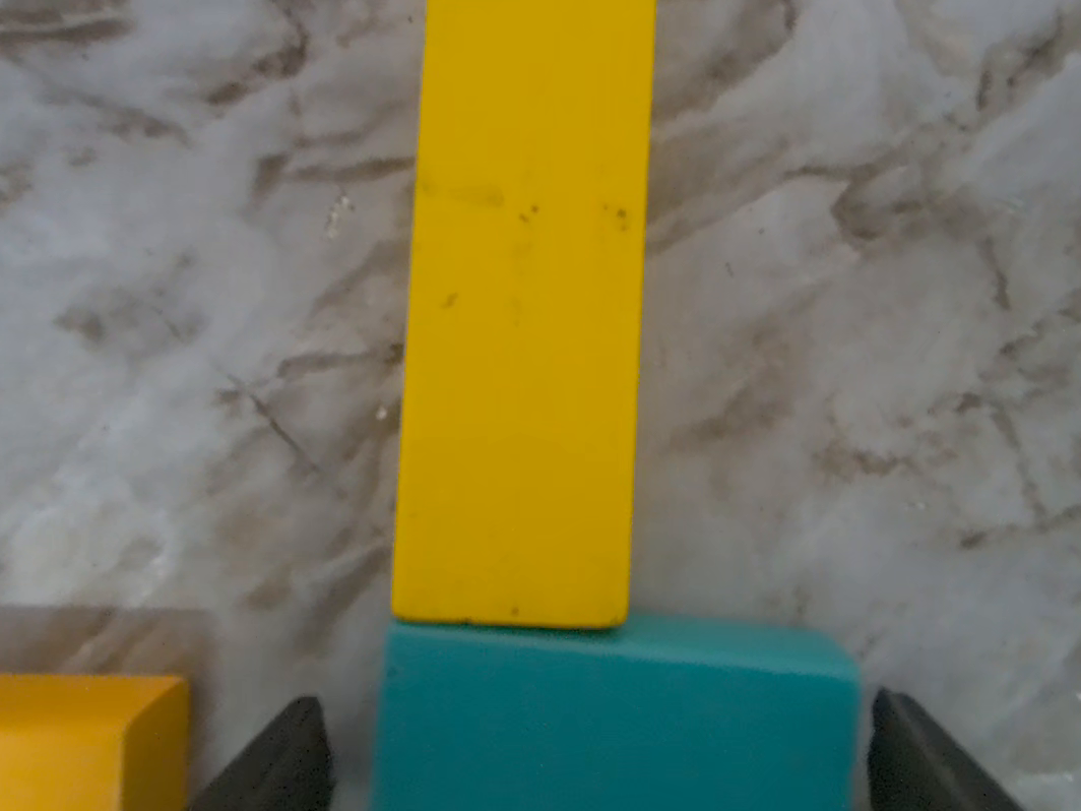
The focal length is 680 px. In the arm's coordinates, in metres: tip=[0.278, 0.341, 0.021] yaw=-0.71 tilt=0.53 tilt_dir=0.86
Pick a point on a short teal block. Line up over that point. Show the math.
Short teal block: pixel (613, 764)
Where the gripper would land: (608, 734)
Error right in the picture ≈ 0.001 m
Error up in the picture ≈ 0.001 m
Picture right, in the arm's axes = (cos(yaw), sin(yaw)) = (cos(-0.71), sin(-0.71)) = (0.758, -0.652)
Picture up, in the arm's axes = (-sin(yaw), cos(yaw)) = (0.652, 0.758)
Move = error right × picture right + error up × picture up = 0.001 × (0.758, -0.652) + 0.001 × (0.652, 0.758) = (0.001, 0.000) m
Goal = tip + move = (0.278, 0.341) + (0.001, 0.000) = (0.279, 0.341) m
Length of the move = √(0.001² + 0.000²) = 0.001 m
Lined up already (within 0.02 m)? 0.001 < 0.02, so yes
